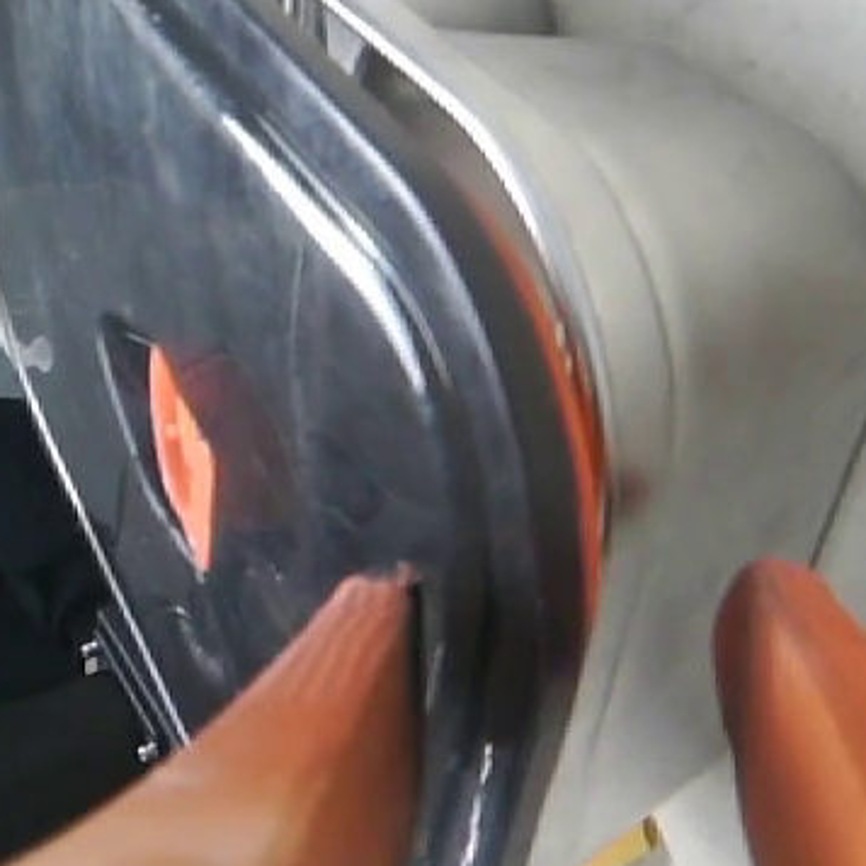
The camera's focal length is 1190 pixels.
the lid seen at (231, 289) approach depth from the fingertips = 4 centimeters
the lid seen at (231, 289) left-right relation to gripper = Left
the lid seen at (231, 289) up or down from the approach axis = Up
